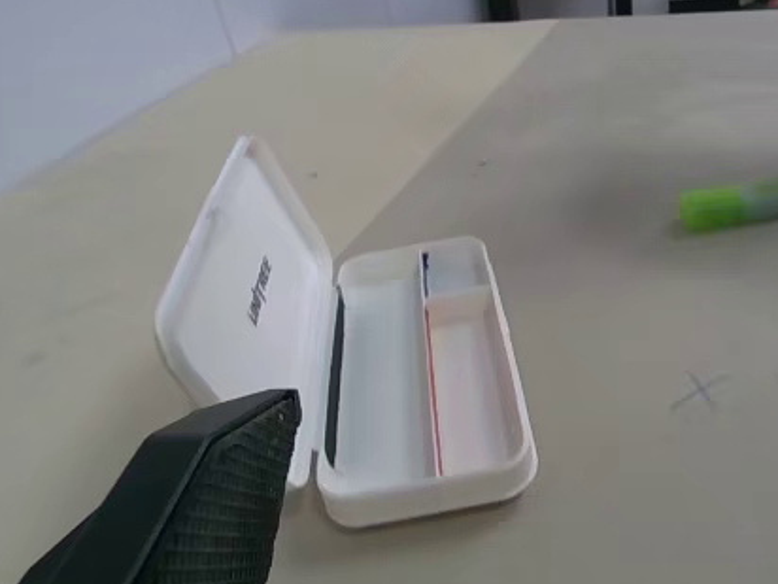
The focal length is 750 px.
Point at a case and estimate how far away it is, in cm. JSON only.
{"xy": [395, 356], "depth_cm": 34.6}
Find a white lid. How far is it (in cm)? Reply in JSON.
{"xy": [244, 312], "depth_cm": 27.8}
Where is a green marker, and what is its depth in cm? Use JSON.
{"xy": [710, 208], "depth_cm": 40.6}
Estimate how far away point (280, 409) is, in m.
0.097
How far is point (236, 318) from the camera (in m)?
0.270
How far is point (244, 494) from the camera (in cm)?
8.2
